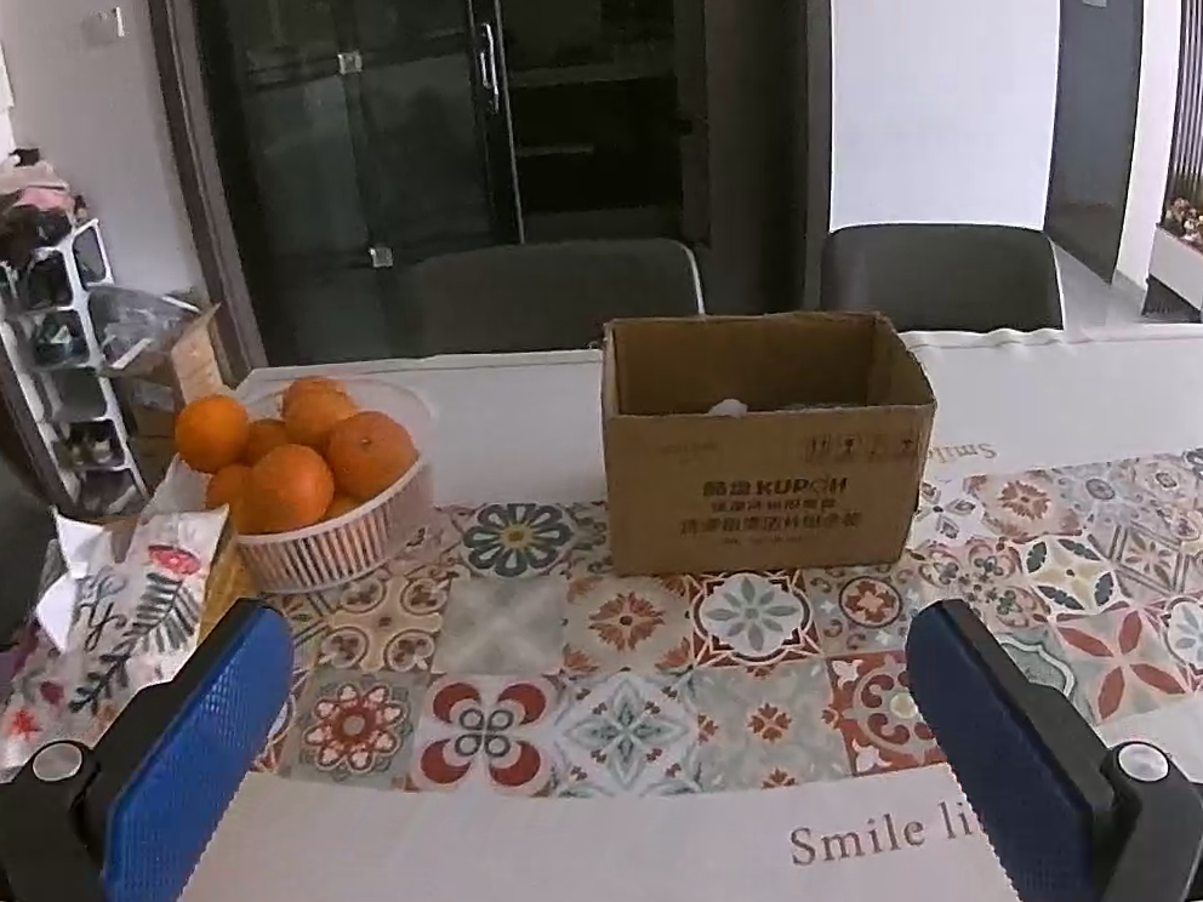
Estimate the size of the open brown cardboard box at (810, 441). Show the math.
Actual size ~ 23.1 cm
Opposite edges: (603, 448), (930, 437)
Apparent size = sqrt((930 - 603)**2 + (448 - 437)**2) = 327 px
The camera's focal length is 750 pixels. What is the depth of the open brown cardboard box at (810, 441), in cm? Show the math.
Depth = focal length * actual size / apparent size = 750 * 23.1 / 327 = 53.0 cm
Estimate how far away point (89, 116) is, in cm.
151.6
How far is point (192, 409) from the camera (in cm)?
61.7
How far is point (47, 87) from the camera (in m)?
1.468
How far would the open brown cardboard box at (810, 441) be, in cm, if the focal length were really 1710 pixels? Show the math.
Depth = focal length * actual size / apparent size = 1710 * 23.1 / 327 = 120.8 cm
